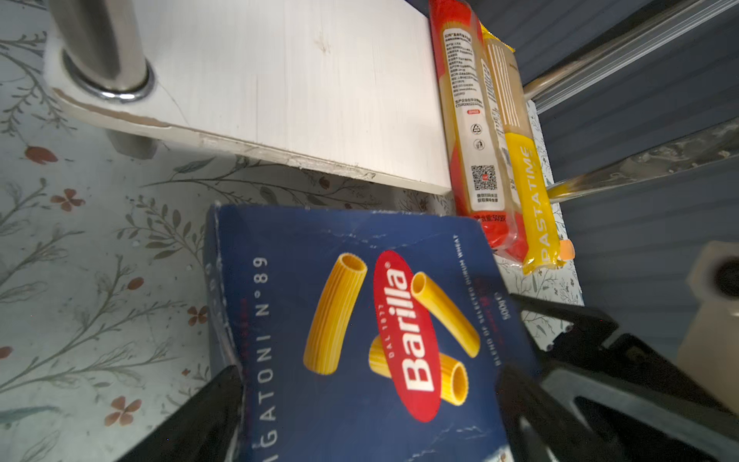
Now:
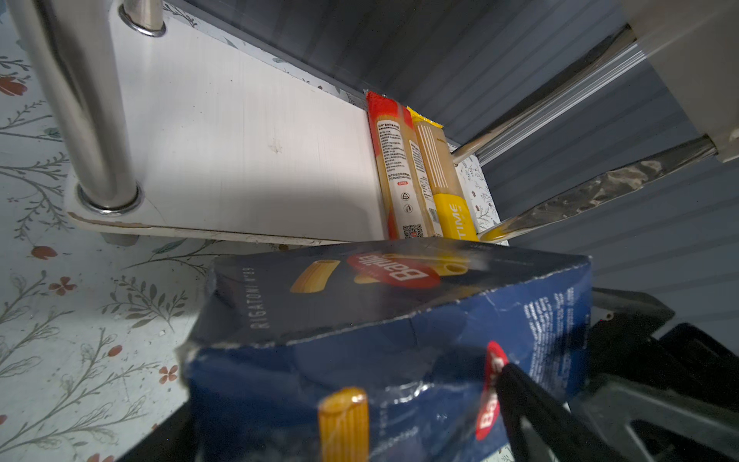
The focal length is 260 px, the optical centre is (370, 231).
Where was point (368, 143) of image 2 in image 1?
[429, 58]
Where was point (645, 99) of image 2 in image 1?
out of view
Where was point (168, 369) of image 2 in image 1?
[197, 309]
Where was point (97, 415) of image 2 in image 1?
[120, 354]
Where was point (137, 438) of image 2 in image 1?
[166, 383]
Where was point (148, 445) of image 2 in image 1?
on the gripper
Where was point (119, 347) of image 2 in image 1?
[140, 279]
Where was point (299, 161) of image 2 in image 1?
[351, 68]
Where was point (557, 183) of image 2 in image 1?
[632, 138]
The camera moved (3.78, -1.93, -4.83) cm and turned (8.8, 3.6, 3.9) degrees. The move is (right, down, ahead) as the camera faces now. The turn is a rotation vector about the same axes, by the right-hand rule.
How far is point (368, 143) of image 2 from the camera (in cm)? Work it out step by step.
In image 1: (429, 58)
Lens distortion: small, but non-square pixels can throw off triangulation
Estimated depth: about 35.7 cm
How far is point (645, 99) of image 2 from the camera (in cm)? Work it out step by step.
In image 1: out of view, so can't triangulate
Estimated depth: about 56.3 cm
